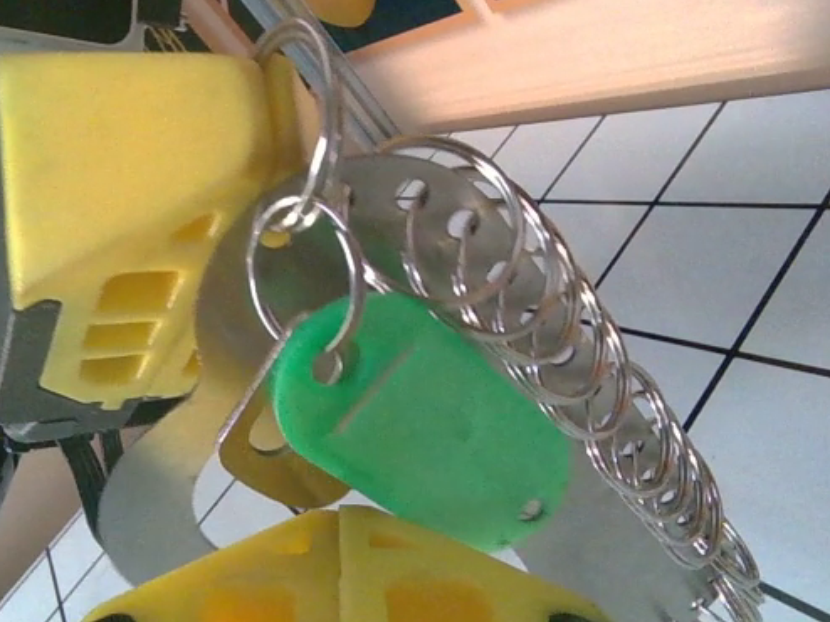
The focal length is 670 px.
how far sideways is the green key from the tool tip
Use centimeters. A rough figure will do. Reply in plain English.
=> Approximately 1 centimetre to the right.
